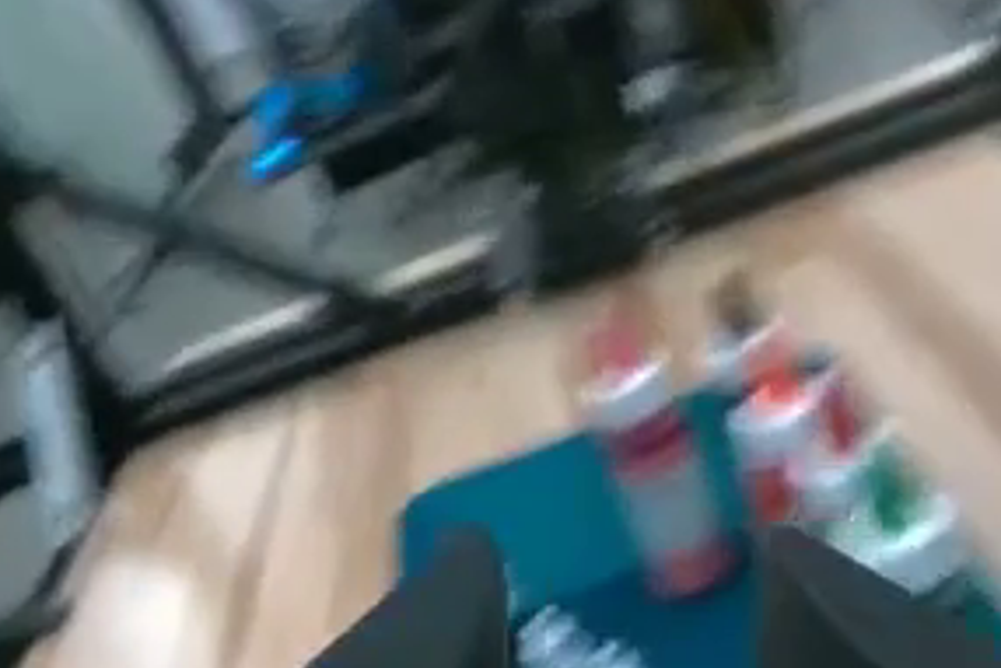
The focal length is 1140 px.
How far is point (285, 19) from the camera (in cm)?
63.7
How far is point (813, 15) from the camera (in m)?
3.965
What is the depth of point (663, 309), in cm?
71.3
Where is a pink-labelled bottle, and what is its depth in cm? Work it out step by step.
Position in the image: (631, 396)
Edges: (606, 326), (699, 594)
Span in pixels = √((699 - 606)² + (594 - 326)²) = 284 px
Real span ≈ 11.4 cm
Depth = focal length × real span / span in pixels = 1140 × 11.4 / 284 = 45.8 cm
